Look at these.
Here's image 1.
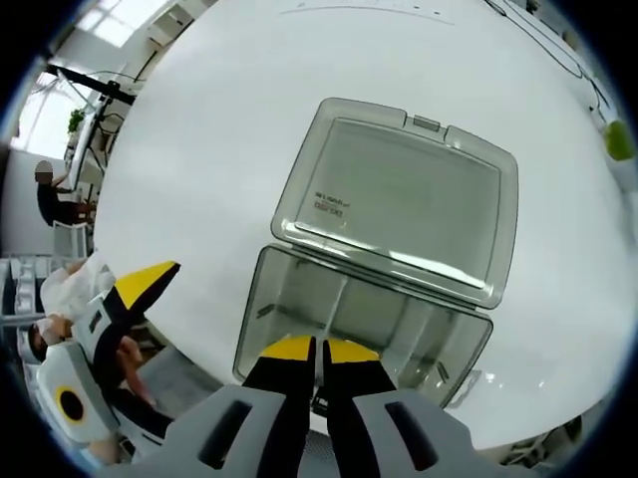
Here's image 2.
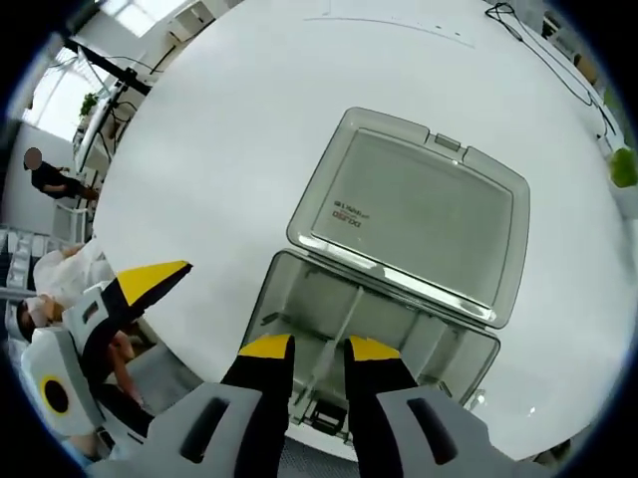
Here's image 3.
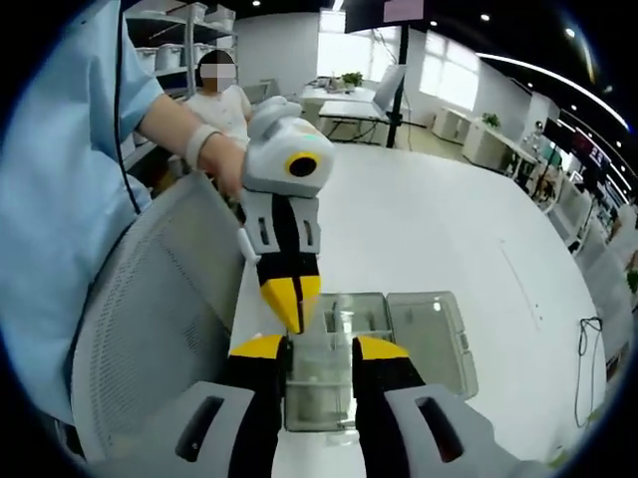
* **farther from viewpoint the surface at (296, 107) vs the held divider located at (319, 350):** the held divider located at (319, 350)
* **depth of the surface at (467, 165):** 0.732 metres
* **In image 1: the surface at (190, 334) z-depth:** 0.210 metres
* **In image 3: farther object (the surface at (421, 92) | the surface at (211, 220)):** the surface at (421, 92)
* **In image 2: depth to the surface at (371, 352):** 0.089 metres
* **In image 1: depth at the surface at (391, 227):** 0.129 metres
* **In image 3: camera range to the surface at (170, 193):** 0.227 metres
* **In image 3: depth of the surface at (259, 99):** 2.157 metres
